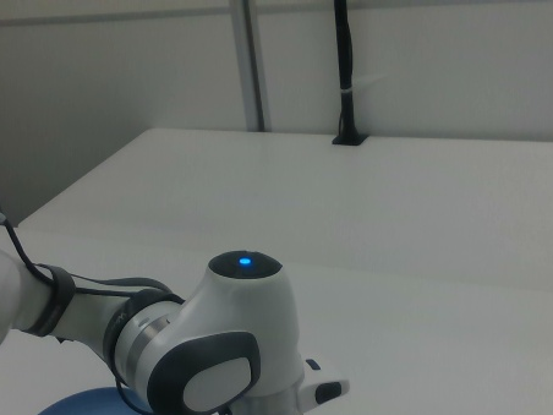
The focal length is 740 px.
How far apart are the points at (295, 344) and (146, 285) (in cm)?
16.1
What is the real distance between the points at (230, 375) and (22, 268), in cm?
20.3
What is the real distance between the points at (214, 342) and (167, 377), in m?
0.053
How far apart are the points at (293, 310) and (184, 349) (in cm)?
12.0
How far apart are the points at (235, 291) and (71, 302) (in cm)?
15.7
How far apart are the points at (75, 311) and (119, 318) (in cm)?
4.2
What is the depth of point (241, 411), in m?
0.747
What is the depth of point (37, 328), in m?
0.687
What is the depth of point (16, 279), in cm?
56.2
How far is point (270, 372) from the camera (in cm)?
72.0
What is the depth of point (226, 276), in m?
0.673
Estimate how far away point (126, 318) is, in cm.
70.4
